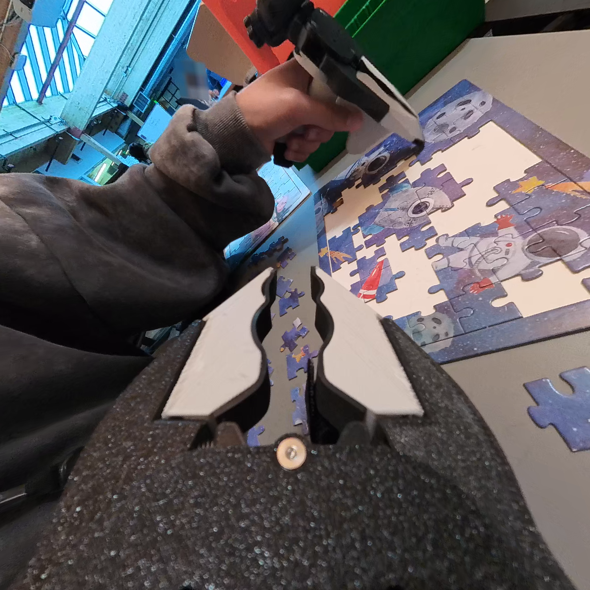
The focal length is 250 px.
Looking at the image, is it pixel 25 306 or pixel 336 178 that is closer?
pixel 25 306

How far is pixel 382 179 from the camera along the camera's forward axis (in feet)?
0.968

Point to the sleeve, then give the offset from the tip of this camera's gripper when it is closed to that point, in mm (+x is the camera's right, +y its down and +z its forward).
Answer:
[134,223], offset (-206, -77, 166)

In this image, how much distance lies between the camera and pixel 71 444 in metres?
0.237

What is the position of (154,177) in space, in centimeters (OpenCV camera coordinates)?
(-17.1, -14.3, 30.2)

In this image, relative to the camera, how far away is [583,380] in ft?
0.396

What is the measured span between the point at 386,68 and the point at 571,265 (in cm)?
33.2

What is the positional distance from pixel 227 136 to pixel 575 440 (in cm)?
34.5

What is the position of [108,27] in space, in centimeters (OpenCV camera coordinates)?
(-331.0, -474.8, 438.8)

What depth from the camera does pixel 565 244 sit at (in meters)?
0.150

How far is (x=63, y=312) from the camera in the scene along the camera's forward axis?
0.287 m

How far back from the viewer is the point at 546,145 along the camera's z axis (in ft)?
0.607

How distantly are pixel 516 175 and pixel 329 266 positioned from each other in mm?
172

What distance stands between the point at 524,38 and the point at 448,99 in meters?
0.074

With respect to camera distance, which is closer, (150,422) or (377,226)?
(150,422)

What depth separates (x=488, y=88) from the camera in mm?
251

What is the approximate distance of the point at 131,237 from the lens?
323 millimetres

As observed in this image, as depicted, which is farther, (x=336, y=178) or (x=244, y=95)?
(x=336, y=178)
